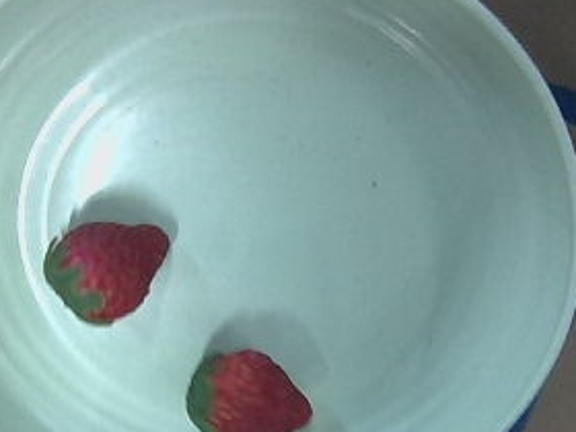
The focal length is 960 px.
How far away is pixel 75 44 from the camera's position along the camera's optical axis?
0.262m

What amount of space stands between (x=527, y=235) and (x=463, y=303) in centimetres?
3.0

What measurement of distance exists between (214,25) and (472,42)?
0.223ft

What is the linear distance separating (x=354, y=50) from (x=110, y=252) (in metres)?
0.087

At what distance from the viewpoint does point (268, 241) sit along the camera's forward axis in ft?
0.963

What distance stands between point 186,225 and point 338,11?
0.254ft

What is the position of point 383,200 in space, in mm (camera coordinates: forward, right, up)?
(288, 28, 4)

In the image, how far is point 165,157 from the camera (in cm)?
28.2

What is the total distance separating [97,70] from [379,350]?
122 mm

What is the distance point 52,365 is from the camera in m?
0.305

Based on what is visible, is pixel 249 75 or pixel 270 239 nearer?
pixel 249 75

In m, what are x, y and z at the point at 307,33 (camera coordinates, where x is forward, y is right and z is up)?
(0.266, 0.005, 0.049)

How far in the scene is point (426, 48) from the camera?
0.263 meters

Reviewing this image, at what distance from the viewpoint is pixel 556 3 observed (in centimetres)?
27.1

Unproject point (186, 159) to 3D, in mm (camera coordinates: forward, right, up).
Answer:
(283, -30, 16)

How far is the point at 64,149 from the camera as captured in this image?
0.280 metres

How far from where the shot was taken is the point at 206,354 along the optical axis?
307 mm

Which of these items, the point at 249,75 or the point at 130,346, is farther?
the point at 130,346

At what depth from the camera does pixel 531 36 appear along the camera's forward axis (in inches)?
10.81

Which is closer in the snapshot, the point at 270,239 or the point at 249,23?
the point at 249,23
